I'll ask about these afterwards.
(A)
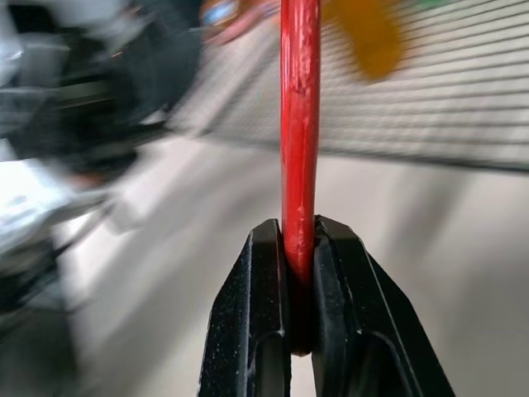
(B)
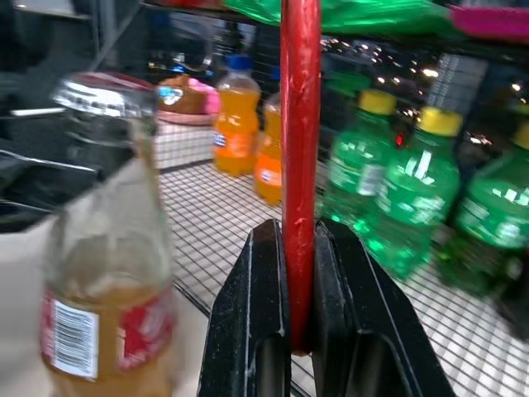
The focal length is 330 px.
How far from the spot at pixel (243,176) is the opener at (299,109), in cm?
41.2 centimeters
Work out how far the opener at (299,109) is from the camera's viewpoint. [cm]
6.8 centimeters
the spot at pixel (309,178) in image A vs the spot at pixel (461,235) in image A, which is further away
the spot at pixel (461,235) in image A
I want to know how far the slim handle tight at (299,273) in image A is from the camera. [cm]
7.3 centimeters
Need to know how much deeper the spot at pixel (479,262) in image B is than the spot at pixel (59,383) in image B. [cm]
14.7 centimeters
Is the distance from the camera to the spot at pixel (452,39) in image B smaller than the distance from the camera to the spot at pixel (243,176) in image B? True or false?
true
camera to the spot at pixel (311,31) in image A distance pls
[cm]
6.6 centimeters
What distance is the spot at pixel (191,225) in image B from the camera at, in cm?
35.5 centimeters
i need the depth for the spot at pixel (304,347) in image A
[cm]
7.3 centimeters
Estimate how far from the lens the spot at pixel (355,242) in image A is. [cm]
7.5 centimeters
